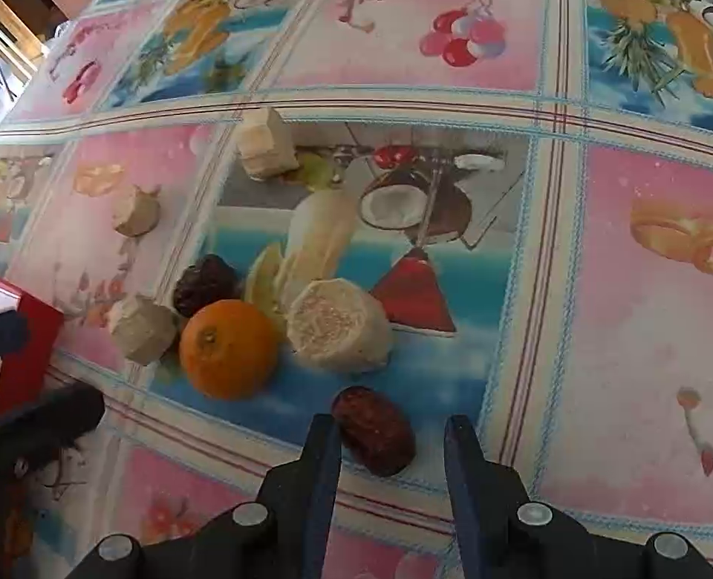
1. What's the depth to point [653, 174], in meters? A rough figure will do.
0.14 metres from the camera.
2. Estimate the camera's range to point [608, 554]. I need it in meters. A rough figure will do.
Depth: 0.06 metres.
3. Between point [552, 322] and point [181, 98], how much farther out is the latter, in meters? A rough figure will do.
0.10 metres farther.
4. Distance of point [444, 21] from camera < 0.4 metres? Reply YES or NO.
YES
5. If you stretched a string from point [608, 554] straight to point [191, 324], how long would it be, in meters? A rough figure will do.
Looks like 0.13 metres.
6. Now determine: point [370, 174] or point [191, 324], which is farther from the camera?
Point [370, 174], by depth.
